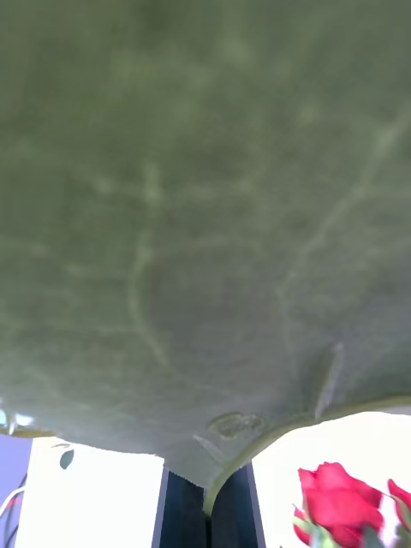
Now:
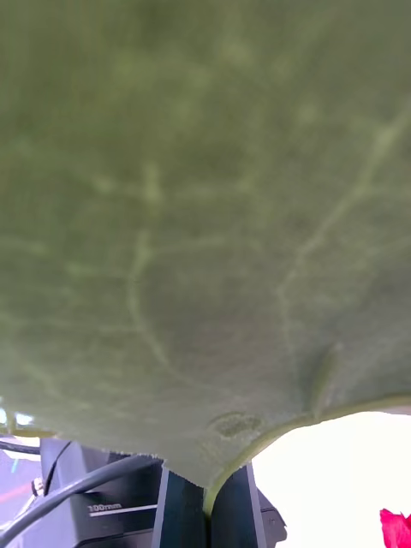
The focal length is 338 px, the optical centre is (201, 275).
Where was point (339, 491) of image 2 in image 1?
[271, 464]
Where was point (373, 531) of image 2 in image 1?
[295, 491]
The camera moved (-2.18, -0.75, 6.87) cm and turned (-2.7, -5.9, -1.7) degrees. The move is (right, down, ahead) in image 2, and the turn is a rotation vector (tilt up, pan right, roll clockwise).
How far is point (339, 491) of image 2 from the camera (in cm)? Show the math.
Match in image 1: (271, 464)
Lens distortion: small
Without the rotation = (271, 464) rotated by (2.7, 5.9, 1.7) degrees = (300, 451)
Parallax in y = 451 - 491 = -40 px
Pixels from centre = 451 - 275 = 176 px
Depth = (focal length · move down - pixels from centre · move ahead) / parallax = (338 · (-0.75) - 176 · 6.87) / (-40) = (-253.5 - 1209.12) / (-40) = -1462.62 / (-40) = 36.6 cm
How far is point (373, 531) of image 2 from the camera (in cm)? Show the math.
Match in image 1: (295, 491)
Lens distortion: too large to triangulate
Depth by eye ≈ 31.8 cm
